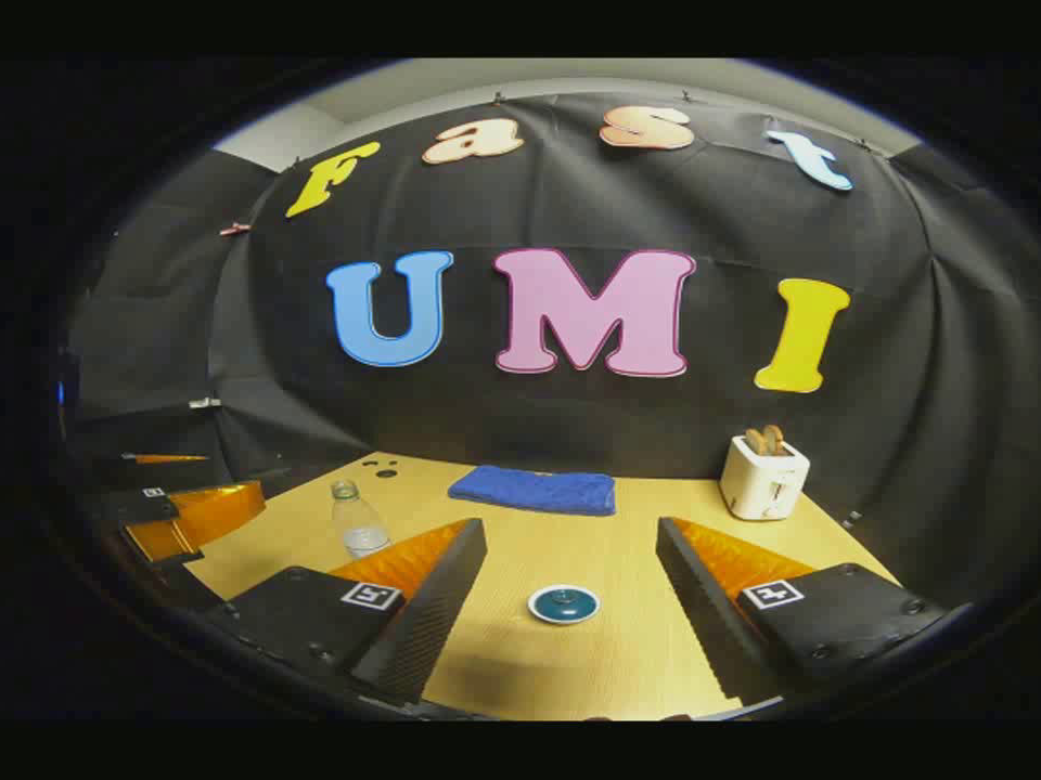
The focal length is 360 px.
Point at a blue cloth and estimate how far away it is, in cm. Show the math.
Pixel: (572, 494)
Endpoints: (454, 484), (614, 496)
Size in the image = sqrt((614 - 454)^2 + (496 - 484)^2) = 160 px
Real size ≈ 34.9 cm
Distance = focal length * real size / size in the image = 360 * 34.9 / 160 = 78.5 cm
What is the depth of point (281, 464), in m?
0.752
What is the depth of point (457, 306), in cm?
67.1
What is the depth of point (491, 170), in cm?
55.9
